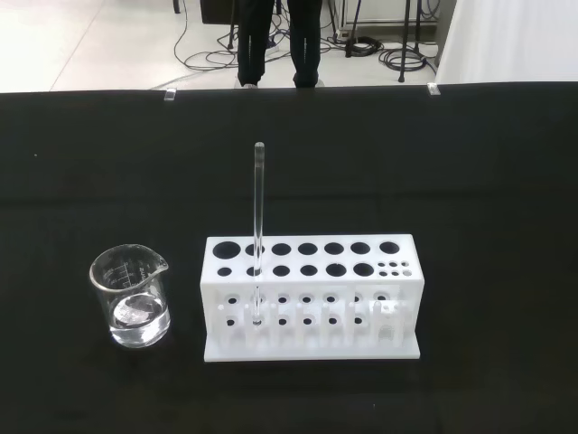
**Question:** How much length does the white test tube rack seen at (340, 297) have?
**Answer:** 23 cm.

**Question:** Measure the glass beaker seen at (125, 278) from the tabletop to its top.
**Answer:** 10 cm.

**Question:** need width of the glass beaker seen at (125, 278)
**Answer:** 6 cm.

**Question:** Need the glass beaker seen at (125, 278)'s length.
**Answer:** 11 cm.

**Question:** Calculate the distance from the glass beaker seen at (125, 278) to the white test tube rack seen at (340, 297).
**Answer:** 24 cm.

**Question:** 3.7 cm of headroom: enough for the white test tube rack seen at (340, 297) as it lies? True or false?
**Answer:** False.

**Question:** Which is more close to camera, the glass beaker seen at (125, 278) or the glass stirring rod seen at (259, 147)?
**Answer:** The glass stirring rod.

